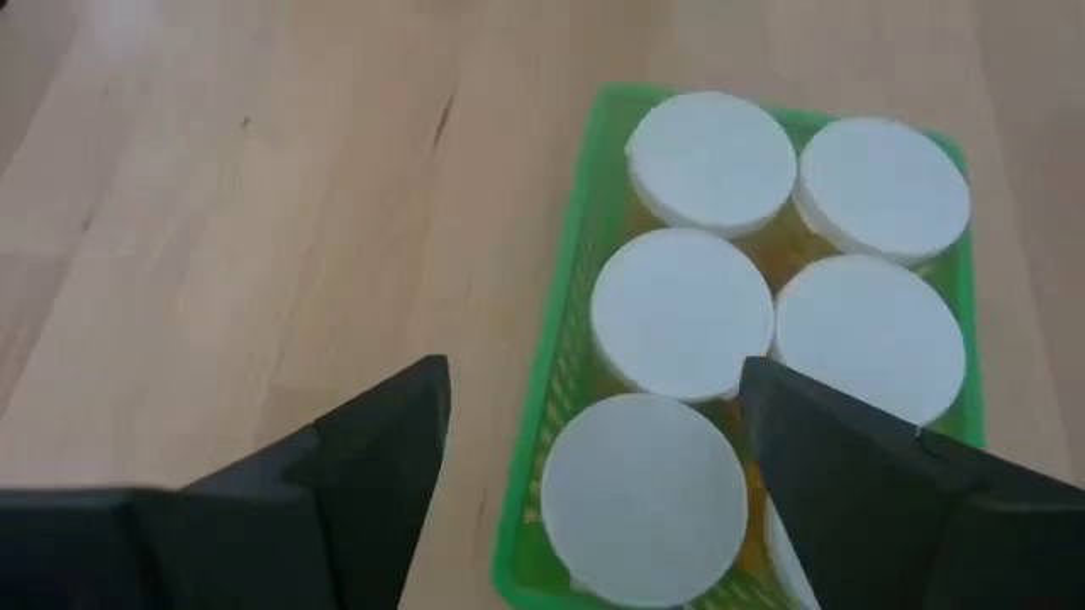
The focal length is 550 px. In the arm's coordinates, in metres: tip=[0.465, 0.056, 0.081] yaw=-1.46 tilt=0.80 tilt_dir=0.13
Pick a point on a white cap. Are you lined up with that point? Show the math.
White cap: at (646, 510)
Spot straight below the gripper: (587, 419)
Offset right in the picture ~ 0.012 m
Offset up in the picture ~ -0.019 m
Picture right, in the arm's axes = (cos(yaw), sin(yaw)) = (cos(-1.46), sin(-1.46)) = (0.111, -0.994)
Picture up, in the arm's axes = (-sin(yaw), cos(yaw)) = (0.994, 0.111)
Move = offset right * picture right + offset up * picture up = 0.012 * (0.111, -0.994) + (-0.019) * (0.994, 0.111) = (-0.018, -0.014) m
Goal = tip + move = (0.465, 0.056) + (-0.018, -0.014) = (0.447, 0.042) m
Distance to move = sqrt((-0.018)**2 + (-0.014)**2) = 0.023 m
Lined up (within 0.02 m)? 0.023 >= 0.02, so no
